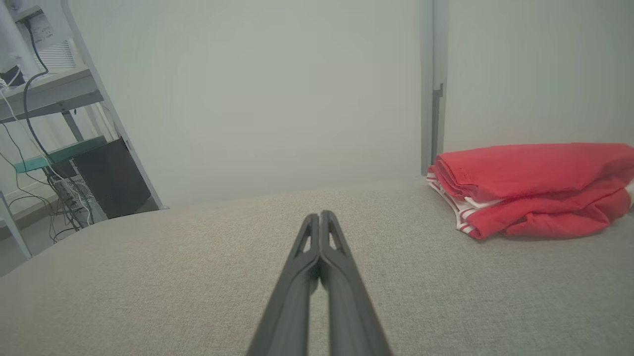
For the log: distance between the garment located at (530, 185) and point (180, 76)?
90.1 centimeters
From where the camera sits, does point (410, 207) lie nearer than the garment located at (530, 185)?
No
Which is closest to the camera between point (180, 76) and point (274, 234)?
Point (274, 234)
Point (553, 93) — depth?
66.0 centimeters
